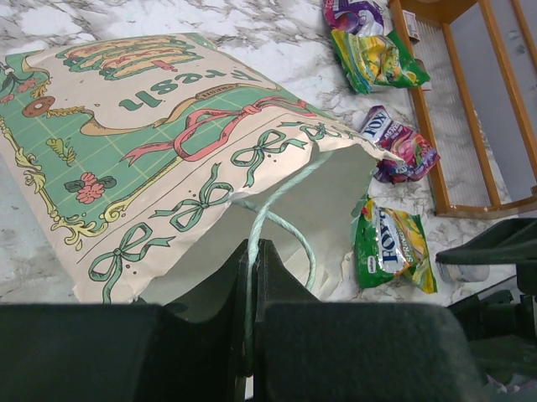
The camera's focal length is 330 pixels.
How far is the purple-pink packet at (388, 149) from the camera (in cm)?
55.4
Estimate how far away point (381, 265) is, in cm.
43.9
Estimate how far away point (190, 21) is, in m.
0.457
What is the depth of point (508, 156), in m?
0.716
